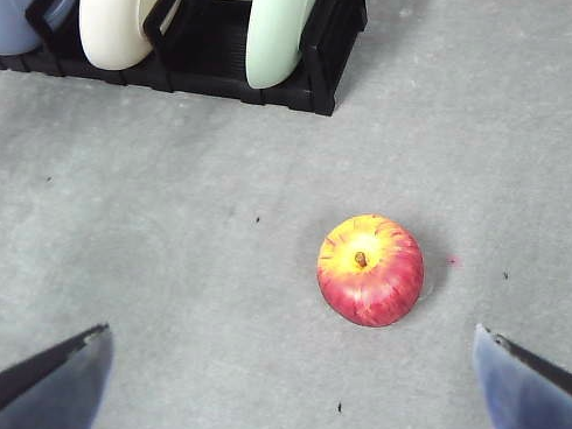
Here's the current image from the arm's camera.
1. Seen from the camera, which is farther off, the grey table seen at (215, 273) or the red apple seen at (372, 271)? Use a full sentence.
Of the grey table seen at (215, 273) and the red apple seen at (372, 271), the more remote from the camera is the grey table.
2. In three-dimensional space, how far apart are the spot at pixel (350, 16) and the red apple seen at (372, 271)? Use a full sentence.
The estimated distance from the red apple seen at (372, 271) to the spot at pixel (350, 16) is 27 cm.
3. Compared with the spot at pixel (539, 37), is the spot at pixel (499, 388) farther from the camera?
no
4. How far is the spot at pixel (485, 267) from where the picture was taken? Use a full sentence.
In this image, the depth of the spot at pixel (485, 267) is roughly 37 cm.
